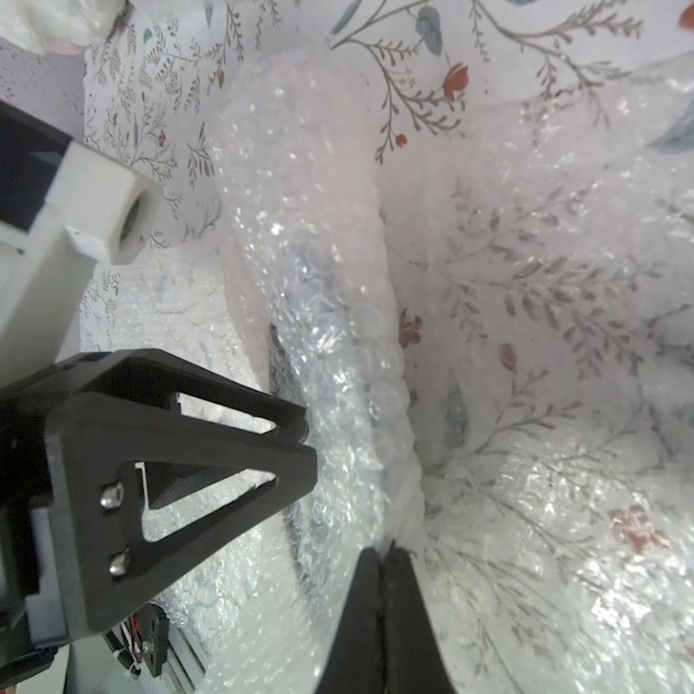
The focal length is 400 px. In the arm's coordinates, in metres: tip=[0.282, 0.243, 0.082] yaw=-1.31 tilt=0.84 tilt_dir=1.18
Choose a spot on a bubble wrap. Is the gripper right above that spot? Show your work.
Bubble wrap: at (622, 367)
Spot straight below the gripper: (514, 496)
Gap right in the picture ≈ 0.036 m
Gap up in the picture ≈ 0.045 m
Picture right, in the arm's axes = (cos(yaw), sin(yaw)) = (cos(-1.31), sin(-1.31)) = (0.258, -0.966)
Picture up, in the arm's axes = (-sin(yaw), cos(yaw)) = (0.966, 0.258)
Move = gap right × picture right + gap up × picture up = 0.036 × (0.258, -0.966) + 0.045 × (0.966, 0.258) = (0.053, -0.023) m
Target = tip + move = (0.282, 0.243) + (0.053, -0.023) = (0.335, 0.220) m
Length of the move = √(0.053² + (-0.023)²) = 0.058 m
Lined up (within 0.02 m)? 0.058 ≥ 0.02, so no
